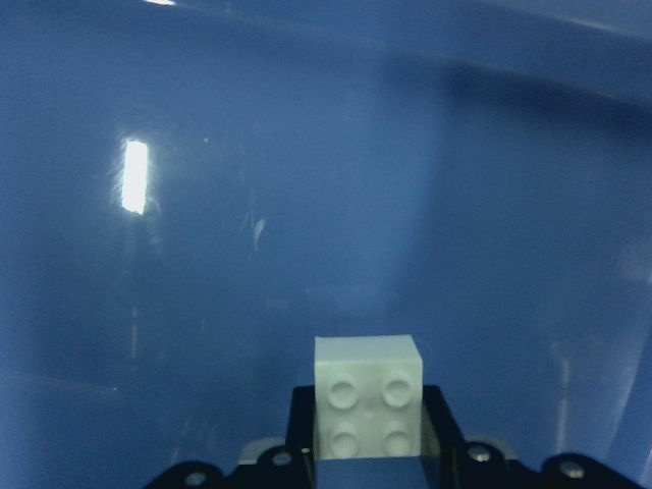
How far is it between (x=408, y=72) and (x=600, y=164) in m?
0.08

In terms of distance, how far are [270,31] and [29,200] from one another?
0.324 ft

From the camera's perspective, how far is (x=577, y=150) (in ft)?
0.57

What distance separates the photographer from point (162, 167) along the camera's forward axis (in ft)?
0.53

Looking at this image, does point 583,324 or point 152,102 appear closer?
point 152,102

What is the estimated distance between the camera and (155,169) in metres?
0.16

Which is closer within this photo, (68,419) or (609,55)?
(609,55)

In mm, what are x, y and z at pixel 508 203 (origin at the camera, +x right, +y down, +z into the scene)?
(66, -16, 174)

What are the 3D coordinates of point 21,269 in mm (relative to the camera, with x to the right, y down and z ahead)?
(-106, 8, 163)

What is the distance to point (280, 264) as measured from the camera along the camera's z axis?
0.17 metres

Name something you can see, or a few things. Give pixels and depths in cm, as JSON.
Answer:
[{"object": "white block", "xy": [367, 391], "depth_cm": 13.9}]

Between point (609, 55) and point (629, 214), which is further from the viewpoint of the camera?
point (629, 214)

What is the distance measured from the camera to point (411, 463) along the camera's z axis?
0.362 ft

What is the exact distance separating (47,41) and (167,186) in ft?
0.19

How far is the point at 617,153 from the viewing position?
174 millimetres

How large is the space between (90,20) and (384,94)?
0.10m

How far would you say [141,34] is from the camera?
152 mm

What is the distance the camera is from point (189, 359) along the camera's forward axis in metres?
0.17
